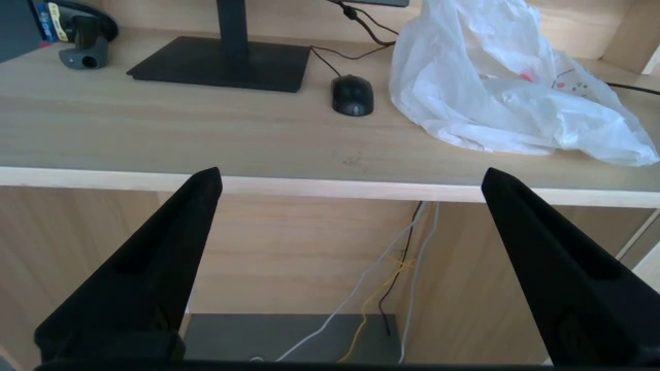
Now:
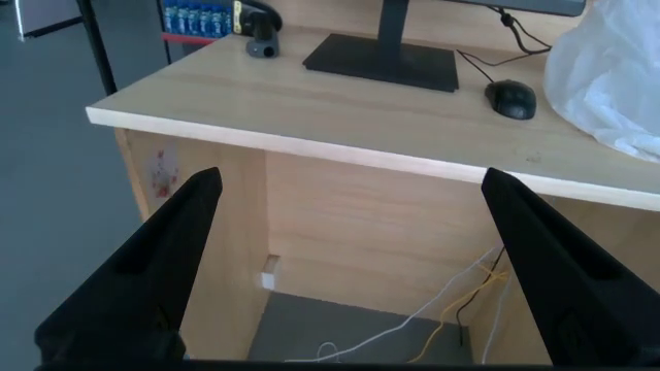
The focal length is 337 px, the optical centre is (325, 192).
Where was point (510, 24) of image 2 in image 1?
[355, 16]
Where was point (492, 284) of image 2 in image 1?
[406, 273]
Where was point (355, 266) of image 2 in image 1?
[271, 274]
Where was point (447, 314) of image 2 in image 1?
[368, 307]
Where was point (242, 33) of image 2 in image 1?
[68, 41]
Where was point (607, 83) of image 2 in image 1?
[435, 73]
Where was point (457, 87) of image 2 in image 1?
[300, 86]
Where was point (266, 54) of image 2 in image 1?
[87, 64]
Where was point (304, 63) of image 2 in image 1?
[130, 72]
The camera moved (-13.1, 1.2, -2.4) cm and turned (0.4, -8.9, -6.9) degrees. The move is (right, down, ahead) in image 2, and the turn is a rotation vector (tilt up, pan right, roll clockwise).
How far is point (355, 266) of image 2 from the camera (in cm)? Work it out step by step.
In image 1: (271, 274)
Lens distortion: small
With the camera's turn undone = (271, 274) rotated by (-0.4, 8.9, 6.9) degrees = (314, 271)
Disparity in x = 314 − 355 = -41 px
Pixels from centre = 314 − 325 = -11 px
Depth = (focal length × move right − pixels from centre × move ahead) / disparity = (337 × (-13.1) − (-11) × (-2.4)) / (-41) = (-4414.7 − 26.4) / (-41) = -4441.1 / (-41) = 108.3 cm
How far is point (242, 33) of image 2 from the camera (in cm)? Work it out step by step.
In image 1: (68, 41)
Lens distortion: small
With the camera's turn undone = (68, 41) rotated by (-0.4, 8.9, 6.9) degrees = (160, 34)
Disparity in x = 160 − 242 = -82 px
Pixels from centre = 160 − 325 = -165 px
Depth = (focal length × move right − pixels from centre × move ahead) / disparity = (337 × (-13.1) − (-165) × (-2.4)) / (-82) = (-4414.7 − 396) / (-82) = -4810.7 / (-82) = 58.7 cm
